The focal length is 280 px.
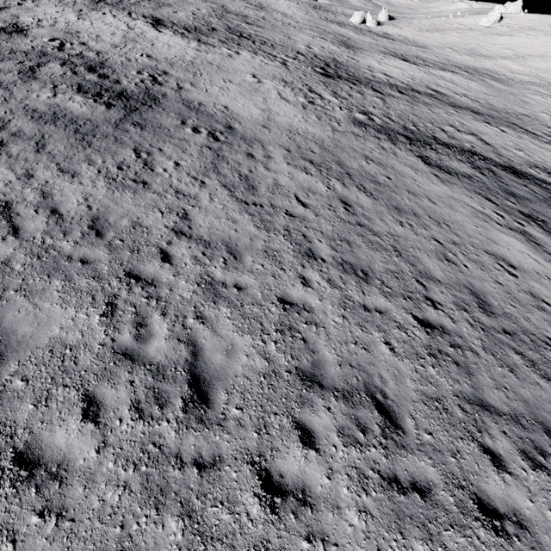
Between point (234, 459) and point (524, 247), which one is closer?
point (234, 459)

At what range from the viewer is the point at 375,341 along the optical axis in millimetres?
7289

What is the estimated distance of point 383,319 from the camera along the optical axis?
25.7 feet

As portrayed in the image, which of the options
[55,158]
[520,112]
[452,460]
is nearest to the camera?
[452,460]

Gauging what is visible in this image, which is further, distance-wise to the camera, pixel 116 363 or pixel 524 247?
pixel 524 247

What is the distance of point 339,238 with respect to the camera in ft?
32.8

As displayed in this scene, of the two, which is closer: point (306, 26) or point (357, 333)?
point (357, 333)

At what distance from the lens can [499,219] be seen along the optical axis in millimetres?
13227

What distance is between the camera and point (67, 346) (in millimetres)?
5812

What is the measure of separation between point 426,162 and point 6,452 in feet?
67.4

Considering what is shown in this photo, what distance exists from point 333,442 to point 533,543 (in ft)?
12.6

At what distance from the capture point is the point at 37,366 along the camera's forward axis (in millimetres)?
5461

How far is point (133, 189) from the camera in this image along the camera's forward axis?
9758mm

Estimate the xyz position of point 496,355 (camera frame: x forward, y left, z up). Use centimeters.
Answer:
(770, -617, -222)

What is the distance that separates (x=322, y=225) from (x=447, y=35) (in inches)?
3146

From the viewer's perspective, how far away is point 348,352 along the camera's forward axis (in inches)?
272

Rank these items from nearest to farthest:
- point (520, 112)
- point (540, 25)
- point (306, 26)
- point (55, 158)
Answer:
point (55, 158)
point (520, 112)
point (306, 26)
point (540, 25)

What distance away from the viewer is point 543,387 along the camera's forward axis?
285 inches

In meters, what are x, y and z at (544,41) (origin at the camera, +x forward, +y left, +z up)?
(54.91, -53.62, 46.58)

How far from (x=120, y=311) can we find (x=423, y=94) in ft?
120

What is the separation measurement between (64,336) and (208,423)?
367 cm

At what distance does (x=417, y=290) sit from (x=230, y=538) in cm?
787

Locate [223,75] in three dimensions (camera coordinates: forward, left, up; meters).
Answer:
(21.16, 4.00, 15.37)
